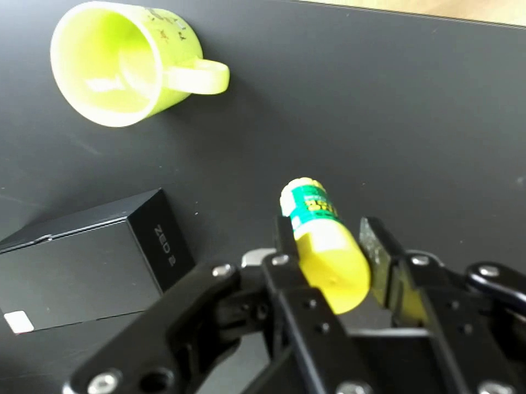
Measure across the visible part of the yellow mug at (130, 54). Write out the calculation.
Actual span ≈ 12.2 cm
Endpoints: (56, 82), (194, 32)
Apparent span = √((194 − 56)² + (82 − 32)²) = 147 px
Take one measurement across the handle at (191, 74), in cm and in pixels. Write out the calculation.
Actual span ≈ 5.1 cm
Endpoints: (165, 72), (229, 79)
Apparent span = √((229 − 165)² + (79 − 72)²) = 64 px
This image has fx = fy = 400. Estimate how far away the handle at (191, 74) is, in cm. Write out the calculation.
Distance from the camera = focal length × actual span / apparent span = 400 × 5.1 / 64 = 31.9 cm
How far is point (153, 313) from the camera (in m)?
0.100
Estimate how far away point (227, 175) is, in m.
0.412
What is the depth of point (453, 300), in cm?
10.0
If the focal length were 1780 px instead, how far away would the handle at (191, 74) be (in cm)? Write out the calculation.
Distance from the camera = focal length × actual span / apparent span = 1780 × 5.1 / 64 = 141.8 cm
